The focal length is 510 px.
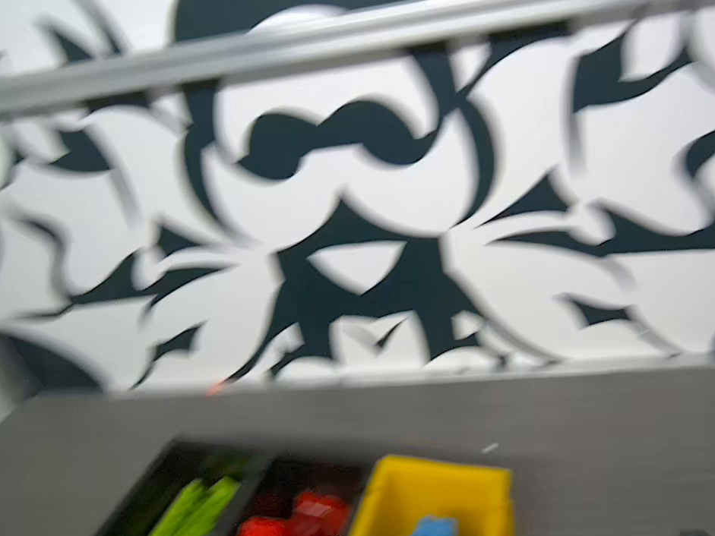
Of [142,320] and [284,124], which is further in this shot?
[142,320]

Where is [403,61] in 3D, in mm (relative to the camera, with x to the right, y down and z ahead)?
(51, -204, 540)

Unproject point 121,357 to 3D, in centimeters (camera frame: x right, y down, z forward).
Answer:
(-34.6, 12.8, 86.4)

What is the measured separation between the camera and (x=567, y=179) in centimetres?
55.1

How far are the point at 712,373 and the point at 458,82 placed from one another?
1.417ft

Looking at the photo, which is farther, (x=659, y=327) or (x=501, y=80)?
(x=659, y=327)

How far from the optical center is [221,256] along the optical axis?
2.383 ft

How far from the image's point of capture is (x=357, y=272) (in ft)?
2.246

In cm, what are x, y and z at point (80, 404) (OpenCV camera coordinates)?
(-37.9, 18.1, 81.4)

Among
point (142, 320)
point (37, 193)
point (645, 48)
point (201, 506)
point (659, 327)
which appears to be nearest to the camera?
point (645, 48)

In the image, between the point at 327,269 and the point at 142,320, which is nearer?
the point at 327,269

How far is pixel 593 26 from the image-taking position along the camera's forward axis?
1.544 feet

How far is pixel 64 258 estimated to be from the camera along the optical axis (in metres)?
0.793

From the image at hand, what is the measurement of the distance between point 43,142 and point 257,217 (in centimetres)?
26.4

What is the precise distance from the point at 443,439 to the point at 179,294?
1.379 ft

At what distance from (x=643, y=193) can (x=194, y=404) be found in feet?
2.070

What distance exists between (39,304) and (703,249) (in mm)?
915

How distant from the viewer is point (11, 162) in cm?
73.3

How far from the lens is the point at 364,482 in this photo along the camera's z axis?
47.6 centimetres

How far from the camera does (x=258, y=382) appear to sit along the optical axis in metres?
0.750

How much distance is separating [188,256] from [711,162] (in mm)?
657

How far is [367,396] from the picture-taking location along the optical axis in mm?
663

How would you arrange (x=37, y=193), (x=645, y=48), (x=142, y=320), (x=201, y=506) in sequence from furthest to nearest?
(x=142, y=320) > (x=37, y=193) > (x=201, y=506) > (x=645, y=48)
